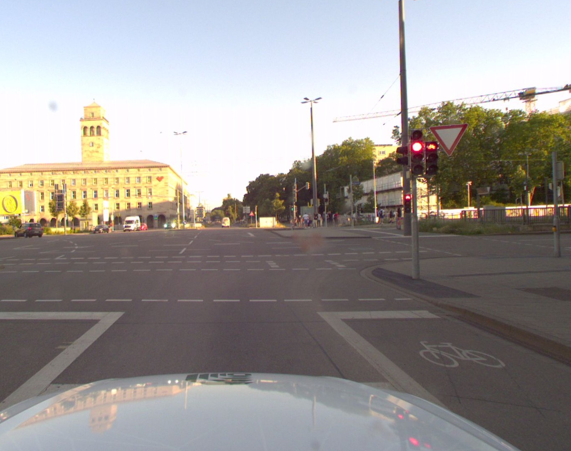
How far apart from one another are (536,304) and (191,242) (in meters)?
19.7

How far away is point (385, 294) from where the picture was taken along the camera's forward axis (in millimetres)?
8852

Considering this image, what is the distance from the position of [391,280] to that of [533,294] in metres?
2.74

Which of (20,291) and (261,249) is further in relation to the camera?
(261,249)

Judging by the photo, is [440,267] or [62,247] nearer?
[440,267]

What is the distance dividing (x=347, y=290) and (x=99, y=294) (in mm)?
5283

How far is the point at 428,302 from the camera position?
26.0 feet

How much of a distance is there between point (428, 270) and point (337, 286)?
371 cm

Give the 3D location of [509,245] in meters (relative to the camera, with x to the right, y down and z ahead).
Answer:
(9.51, 0.84, 19.87)

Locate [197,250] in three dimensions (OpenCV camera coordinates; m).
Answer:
(-4.30, 1.18, 18.69)

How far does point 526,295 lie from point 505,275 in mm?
2620

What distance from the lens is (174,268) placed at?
12.3 m

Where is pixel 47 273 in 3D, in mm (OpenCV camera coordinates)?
(-7043, 1415, 10825)

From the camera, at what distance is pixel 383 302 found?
26.0ft

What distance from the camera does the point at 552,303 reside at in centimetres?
778

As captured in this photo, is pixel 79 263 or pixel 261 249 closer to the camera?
pixel 79 263

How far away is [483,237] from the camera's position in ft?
77.4

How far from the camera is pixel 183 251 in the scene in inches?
711

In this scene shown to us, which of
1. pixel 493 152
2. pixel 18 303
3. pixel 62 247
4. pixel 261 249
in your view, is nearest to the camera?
pixel 18 303

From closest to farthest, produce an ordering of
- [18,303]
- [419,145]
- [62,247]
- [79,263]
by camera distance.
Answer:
[18,303] → [419,145] → [79,263] → [62,247]

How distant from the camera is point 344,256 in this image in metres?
16.2

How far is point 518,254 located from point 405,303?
1079cm

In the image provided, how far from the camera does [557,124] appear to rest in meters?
70.9
